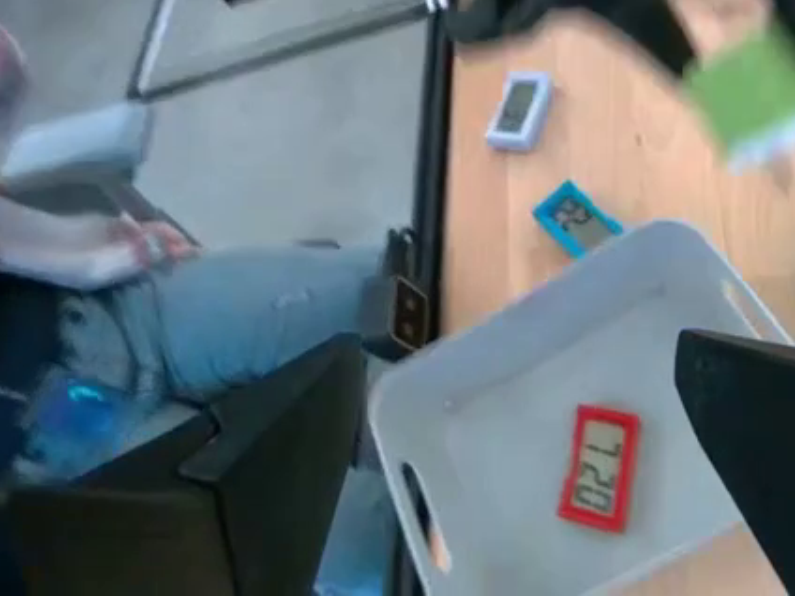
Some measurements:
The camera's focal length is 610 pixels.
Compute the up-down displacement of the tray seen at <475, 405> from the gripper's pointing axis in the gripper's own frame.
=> Down 0.170 m
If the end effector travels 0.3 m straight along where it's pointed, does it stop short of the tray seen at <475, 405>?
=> No
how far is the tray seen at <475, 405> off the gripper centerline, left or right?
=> Left 0.008 m
